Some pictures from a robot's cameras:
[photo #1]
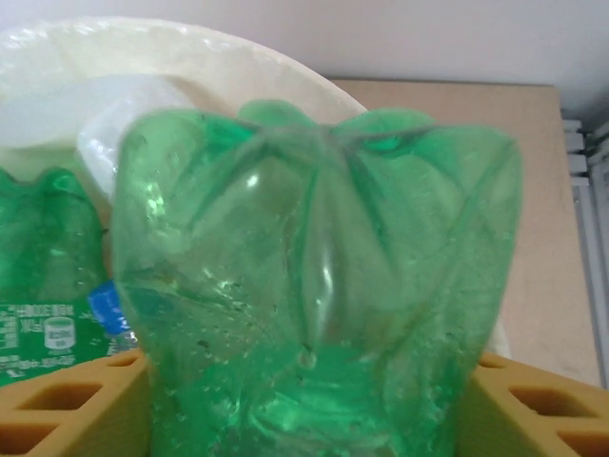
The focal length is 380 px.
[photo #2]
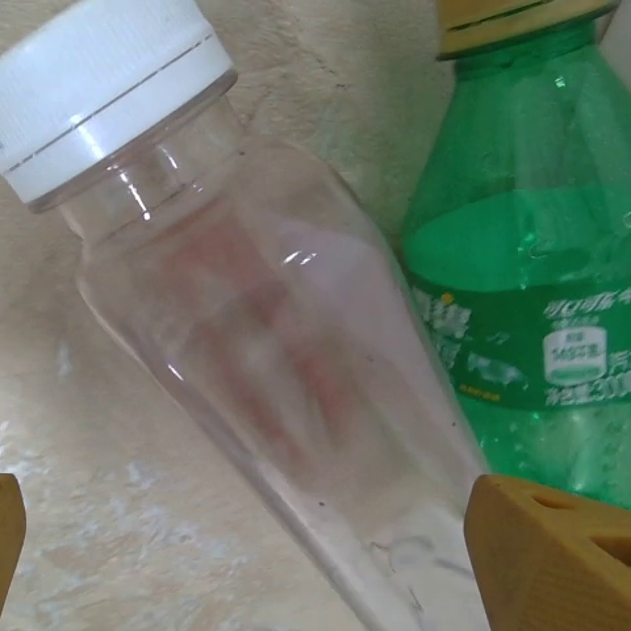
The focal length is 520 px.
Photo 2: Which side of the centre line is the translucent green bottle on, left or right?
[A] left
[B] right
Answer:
[B] right
